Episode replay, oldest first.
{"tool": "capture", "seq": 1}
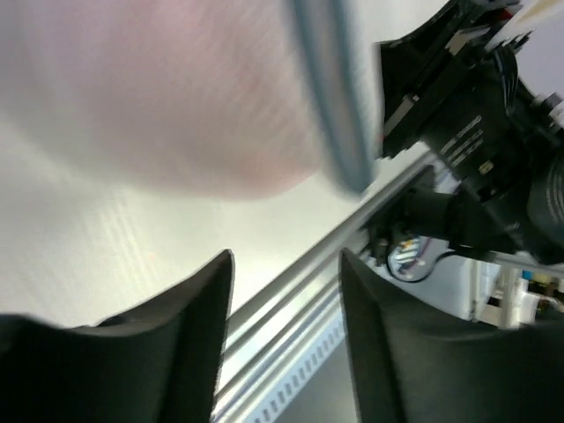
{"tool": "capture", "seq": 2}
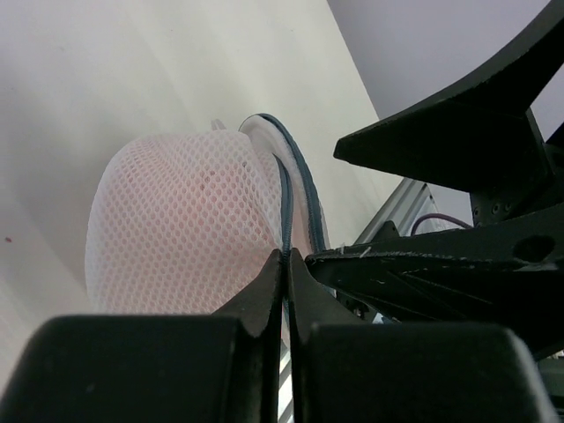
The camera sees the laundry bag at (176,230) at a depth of 0.152 m.
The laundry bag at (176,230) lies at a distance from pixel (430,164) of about 0.131 m.
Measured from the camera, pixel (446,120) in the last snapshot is 0.161 m away.
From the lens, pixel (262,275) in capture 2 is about 0.111 m away.
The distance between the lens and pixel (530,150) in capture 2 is 0.149 m.
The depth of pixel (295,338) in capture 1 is 0.351 m.
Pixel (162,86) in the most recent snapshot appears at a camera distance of 0.312 m.
